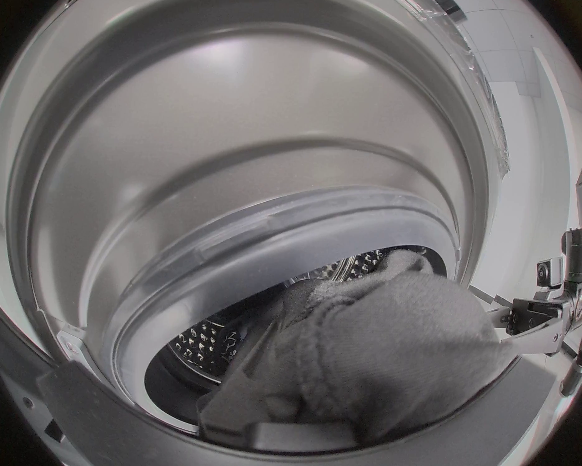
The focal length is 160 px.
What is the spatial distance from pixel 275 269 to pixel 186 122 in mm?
49

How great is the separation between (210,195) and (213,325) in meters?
0.446

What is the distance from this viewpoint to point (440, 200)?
0.252 feet

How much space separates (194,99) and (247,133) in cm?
1.8

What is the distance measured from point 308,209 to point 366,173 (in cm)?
2.8

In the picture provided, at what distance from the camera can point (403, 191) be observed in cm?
6.2

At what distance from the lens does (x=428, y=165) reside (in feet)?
0.210

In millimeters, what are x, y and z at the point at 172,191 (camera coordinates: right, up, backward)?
(-34, 12, -39)

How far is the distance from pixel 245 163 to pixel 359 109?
44 millimetres

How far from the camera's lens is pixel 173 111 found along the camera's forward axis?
1.24 inches

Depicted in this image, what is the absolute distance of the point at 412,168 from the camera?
0.062 metres

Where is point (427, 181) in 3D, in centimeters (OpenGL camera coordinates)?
(7.3, 2.7, -6.8)

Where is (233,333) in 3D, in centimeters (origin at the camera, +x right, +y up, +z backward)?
(-12.6, -21.7, -30.6)

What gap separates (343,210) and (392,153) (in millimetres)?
37

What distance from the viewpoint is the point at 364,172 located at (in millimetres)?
54

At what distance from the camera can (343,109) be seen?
0.148 feet

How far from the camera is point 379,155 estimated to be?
5.4cm

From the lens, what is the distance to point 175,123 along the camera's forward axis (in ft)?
0.108
